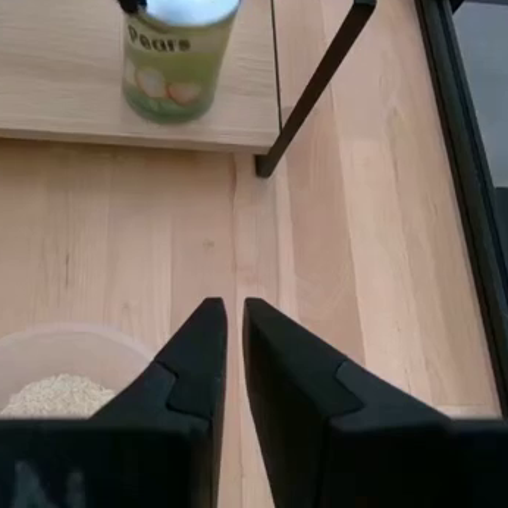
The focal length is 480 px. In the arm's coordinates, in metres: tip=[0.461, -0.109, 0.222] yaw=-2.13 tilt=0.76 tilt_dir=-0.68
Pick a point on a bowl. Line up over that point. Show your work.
Bowl: at (88, 351)
Going straight down, the gripper lands at: (171, 399)
Error right in the image ≈ -0.054 m
Error up in the image ≈ 0.025 m
Image right, in the arm's axes = (cos(yaw), sin(yaw)) = (cos(-2.13), sin(-2.13)) = (-0.531, -0.848)
Image up, in the arm's axes = (-sin(yaw), cos(yaw)) = (0.848, -0.531)
Move = error right × image right + error up × image up = -0.054 × (-0.531, -0.848) + 0.025 × (0.848, -0.531) = (0.050, 0.033) m
Target = tip + move = (0.461, -0.109) + (0.050, 0.033) = (0.511, -0.076) m
Length of the move = √(0.050² + 0.033²) = 0.060 m
Lined up to begin with (within 0.02 m)? 0.060 ≥ 0.02, so no
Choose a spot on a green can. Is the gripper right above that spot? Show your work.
Green can: at (176, 35)
Going straight down, the gripper lands at: (171, 399)
Error right in the image ≈ -0.010 m
Error up in the image ≈ 0.178 m
Image right, in the arm's axes = (cos(yaw), sin(yaw)) = (cos(-2.13), sin(-2.13)) = (-0.531, -0.848)
Image up, in the arm's axes = (-sin(yaw), cos(yaw)) = (0.848, -0.531)
Move = error right × image right + error up × image up = -0.010 × (-0.531, -0.848) + 0.178 × (0.848, -0.531) = (0.156, -0.086) m
Target = tip + move = (0.461, -0.109) + (0.156, -0.086) = (0.617, -0.195) m
Length of the move = √(0.156² + (-0.086)²) = 0.178 m
Lined up (within 0.02 m)? 0.178 ≥ 0.02, so no
